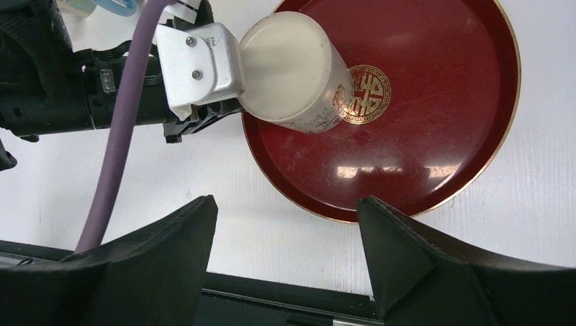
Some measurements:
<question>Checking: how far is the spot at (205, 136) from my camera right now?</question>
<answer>443mm</answer>
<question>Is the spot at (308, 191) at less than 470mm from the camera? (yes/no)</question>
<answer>yes</answer>
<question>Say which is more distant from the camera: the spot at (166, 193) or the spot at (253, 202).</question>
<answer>the spot at (166, 193)</answer>
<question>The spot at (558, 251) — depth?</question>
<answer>275mm</answer>
